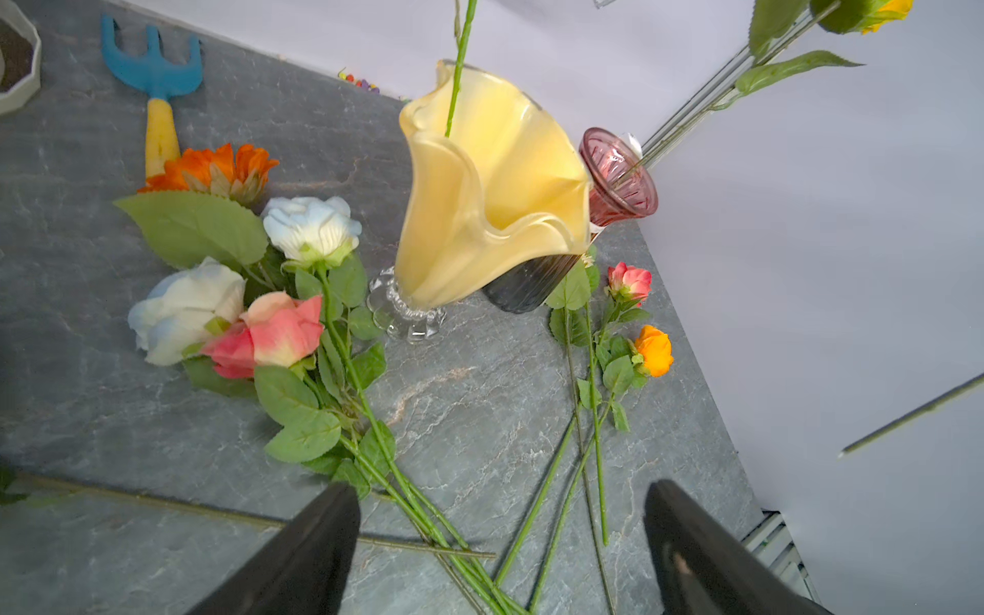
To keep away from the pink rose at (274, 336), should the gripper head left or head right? right
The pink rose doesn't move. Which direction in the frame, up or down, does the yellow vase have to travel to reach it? down
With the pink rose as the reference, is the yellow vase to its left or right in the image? right
